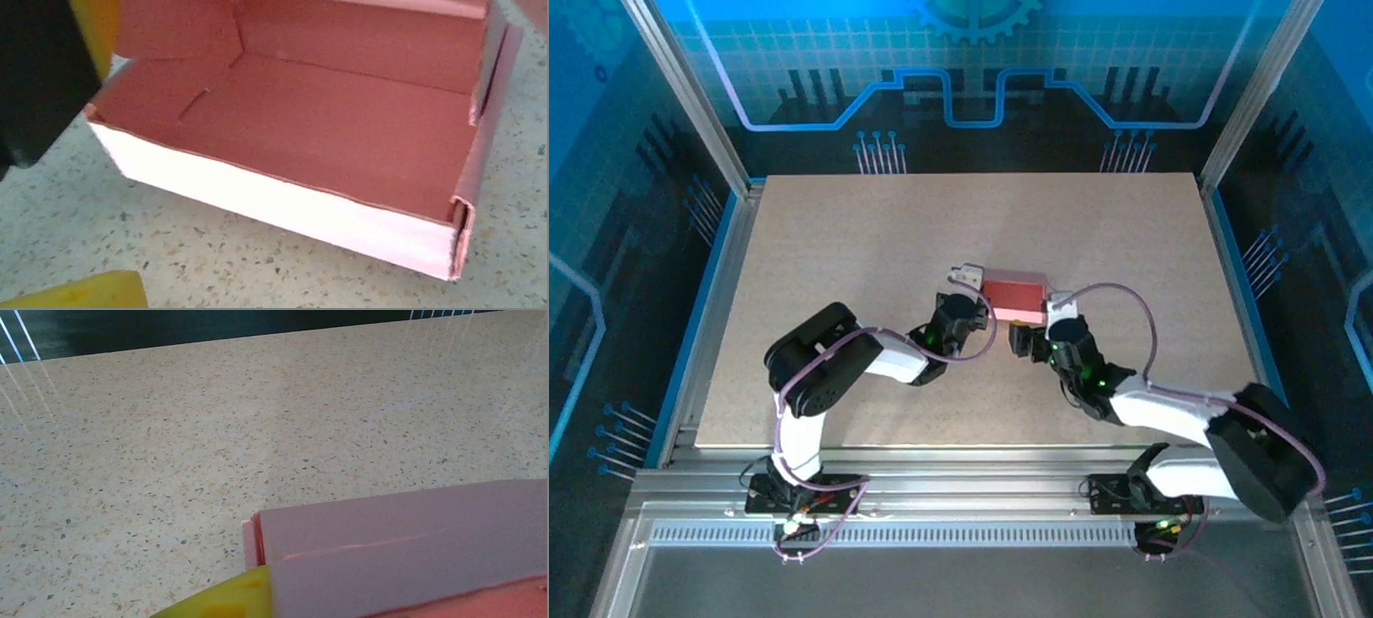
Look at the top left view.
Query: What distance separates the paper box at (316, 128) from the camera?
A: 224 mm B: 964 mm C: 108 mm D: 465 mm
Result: A
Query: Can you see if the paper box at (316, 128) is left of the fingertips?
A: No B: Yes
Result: B
